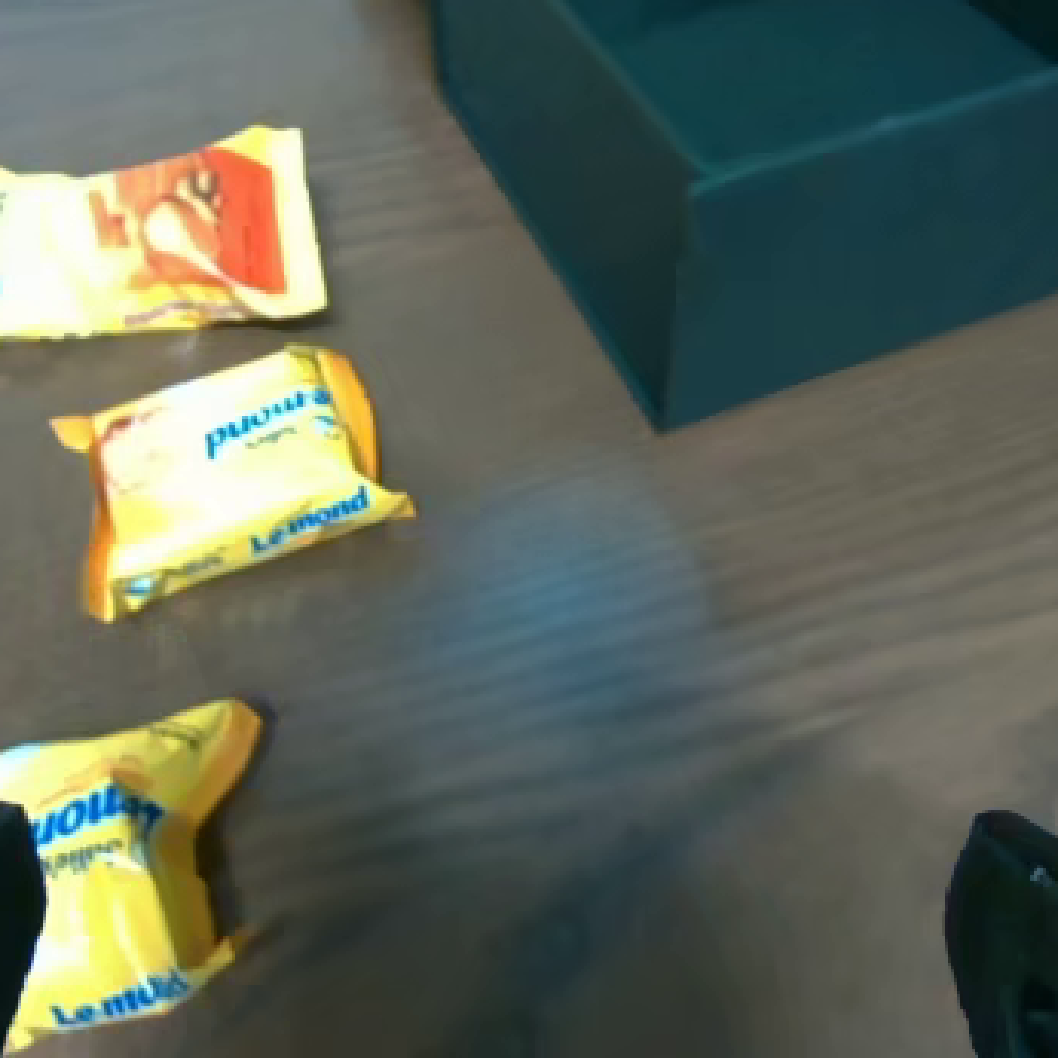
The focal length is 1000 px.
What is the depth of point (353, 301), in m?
0.30
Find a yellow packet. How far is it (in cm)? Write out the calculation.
Position in the image: (163, 246)
Opposite edges: (100, 174), (116, 332)
Apparent size = sqrt((116 - 100)^2 + (332 - 174)^2) = 159 px
Actual size ≈ 4.5 cm
Distance from the camera = focal length * actual size / apparent size = 1000 * 4.5 / 159 = 28.3 cm
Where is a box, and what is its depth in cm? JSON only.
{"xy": [830, 151], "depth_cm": 20.3}
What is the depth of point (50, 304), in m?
0.29
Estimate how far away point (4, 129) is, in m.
0.38
